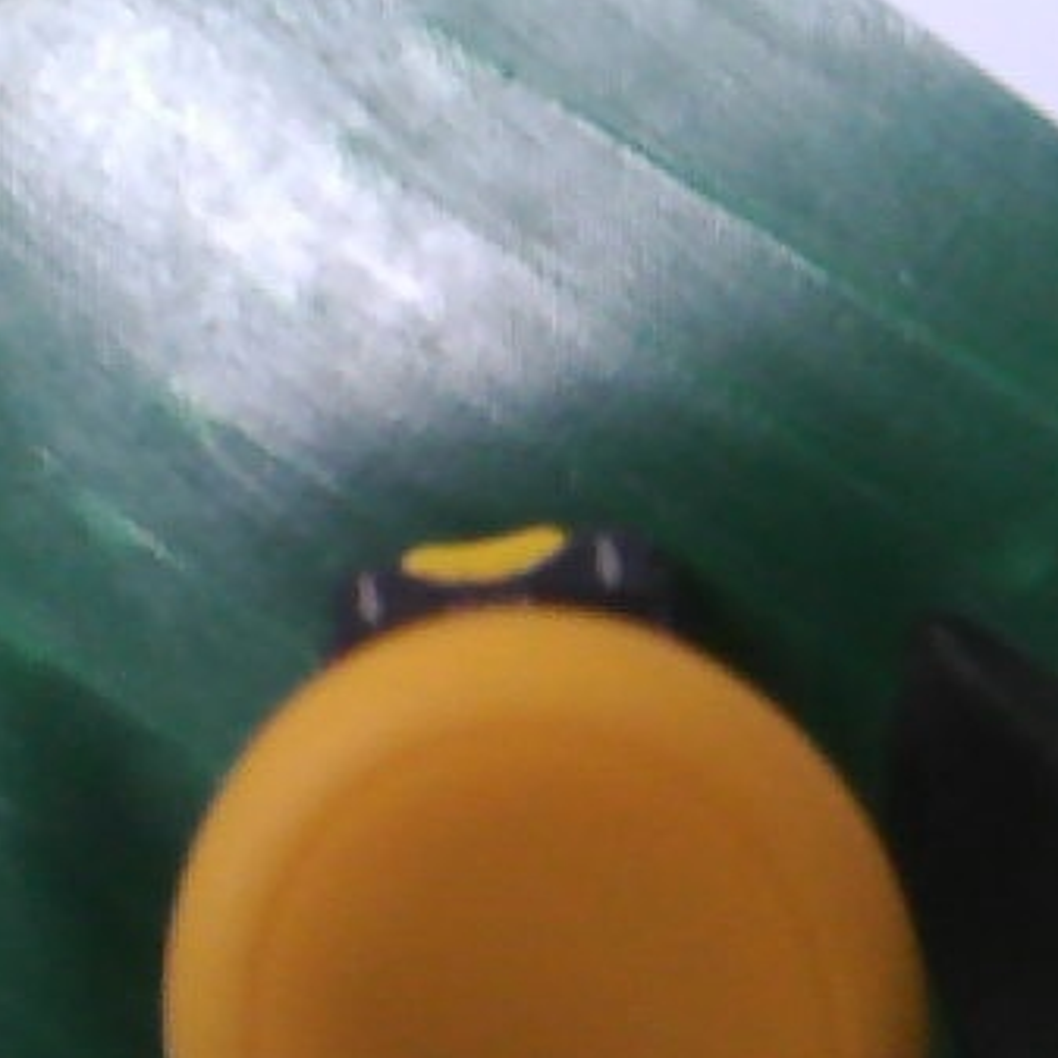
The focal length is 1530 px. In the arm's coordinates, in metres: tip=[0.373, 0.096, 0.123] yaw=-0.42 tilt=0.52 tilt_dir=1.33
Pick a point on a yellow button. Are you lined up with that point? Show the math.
Yellow button: pixel (525, 871)
Going straight down, the gripper lands at: (396, 755)
Offset right in the image ≈ 0.010 m
Offset up in the image ≈ -0.004 m
Image right, in the arm's axes = (cos(yaw), sin(yaw)) = (cos(-0.42), sin(-0.42)) = (0.913, -0.408)
Image up, in the arm's axes = (-sin(yaw), cos(yaw)) = (0.408, 0.913)
Move = offset right × image right + offset up × image up = 0.010 × (0.913, -0.408) + (-0.004) × (0.408, 0.913) = (0.007, -0.008) m
Target = tip + move = (0.373, 0.096) + (0.007, -0.008) = (0.380, 0.088) m
Length of the move = √(0.007² + (-0.008)²) = 0.011 m
Lined up (within 0.02 m)? 0.011 < 0.02, so yes
